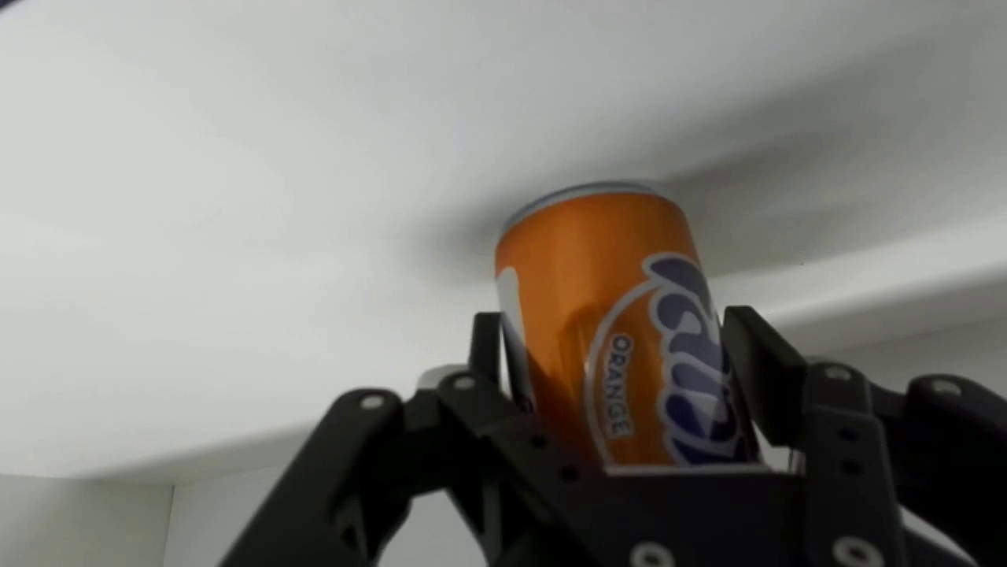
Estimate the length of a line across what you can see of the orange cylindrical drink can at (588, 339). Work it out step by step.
Physical size ≈ 5.1 cm
Endpoints: (519, 359), (714, 306)
Size in pixels = sqrt((714 - 519)^2 + (359 - 306)^2) = 202 px
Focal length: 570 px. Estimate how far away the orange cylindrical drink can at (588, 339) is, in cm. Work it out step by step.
Depth = focal length * physical size / size in pixels = 570 * 5.1 / 202 = 14.4 cm
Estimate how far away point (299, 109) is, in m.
0.11
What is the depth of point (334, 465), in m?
0.10
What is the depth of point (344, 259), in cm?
16.4
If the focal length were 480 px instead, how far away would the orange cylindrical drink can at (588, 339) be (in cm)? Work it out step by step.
Depth = focal length * physical size / size in pixels = 480 * 5.1 / 202 = 12.1 cm
